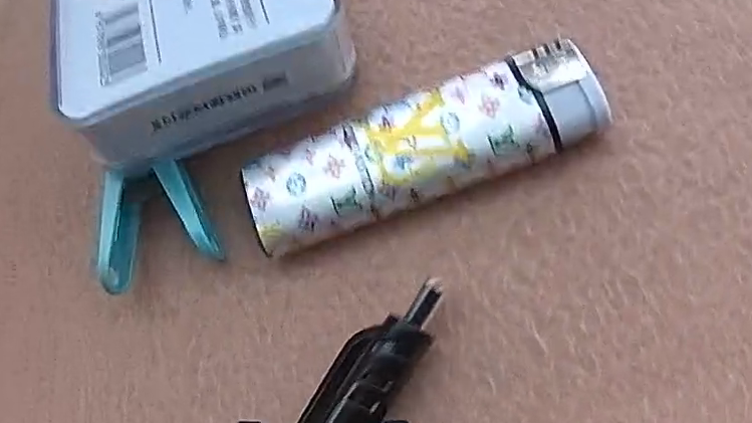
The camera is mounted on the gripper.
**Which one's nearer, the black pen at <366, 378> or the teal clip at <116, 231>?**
black pen

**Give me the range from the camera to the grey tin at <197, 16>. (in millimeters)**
128

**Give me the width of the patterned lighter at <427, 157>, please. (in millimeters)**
24

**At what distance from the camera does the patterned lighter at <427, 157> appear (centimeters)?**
12.7

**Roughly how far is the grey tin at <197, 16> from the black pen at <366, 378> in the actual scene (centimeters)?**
8.7

